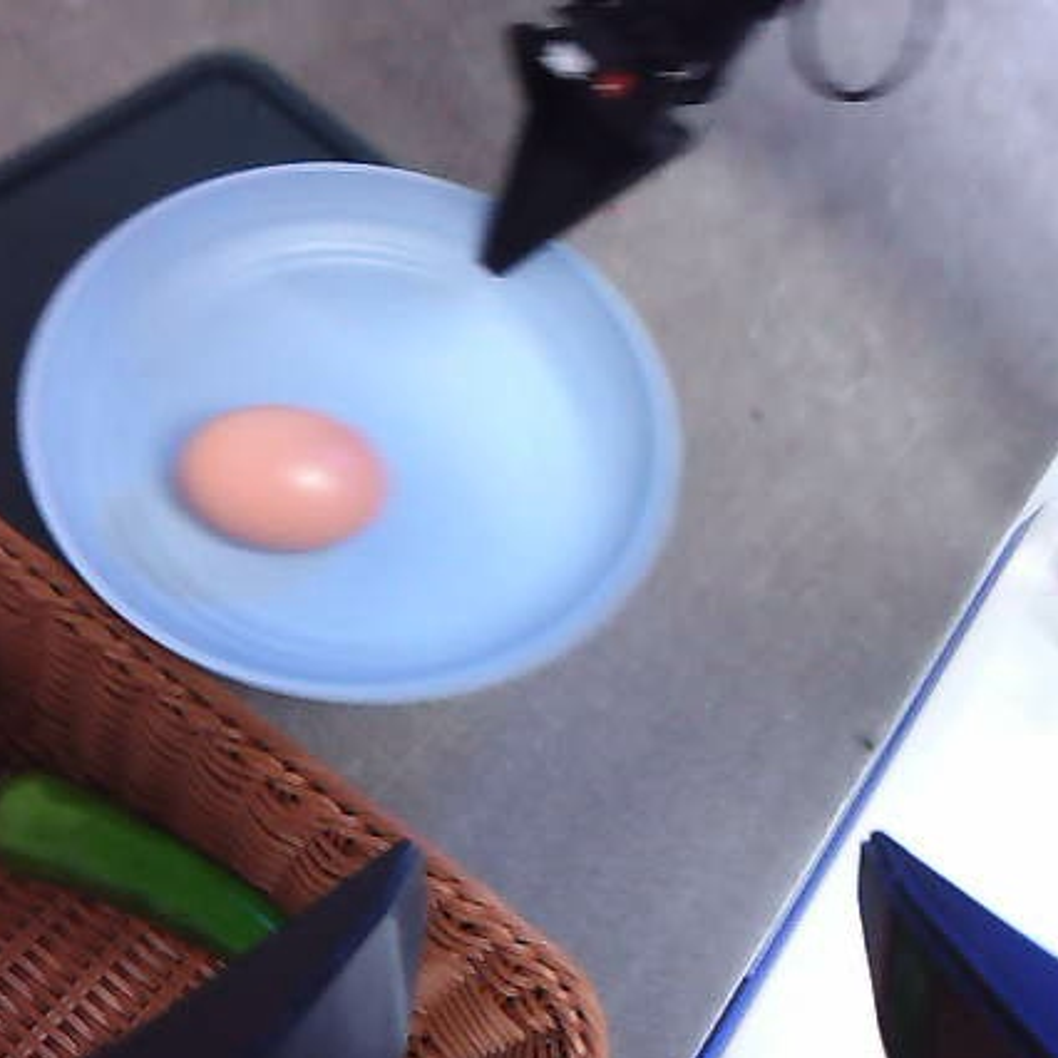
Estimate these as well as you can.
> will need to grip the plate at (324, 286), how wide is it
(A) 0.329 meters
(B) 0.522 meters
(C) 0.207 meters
C
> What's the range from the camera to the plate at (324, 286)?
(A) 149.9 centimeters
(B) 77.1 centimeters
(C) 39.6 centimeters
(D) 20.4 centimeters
C
